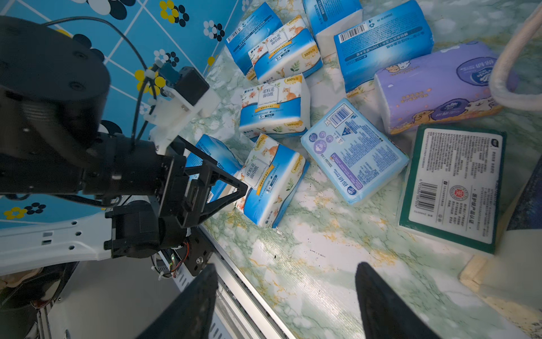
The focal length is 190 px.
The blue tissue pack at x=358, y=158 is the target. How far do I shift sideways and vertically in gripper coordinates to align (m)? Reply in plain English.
Shift 0.110 m to the right and 0.027 m down.
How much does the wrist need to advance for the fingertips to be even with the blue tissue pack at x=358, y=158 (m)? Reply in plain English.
Looks like 0.192 m.
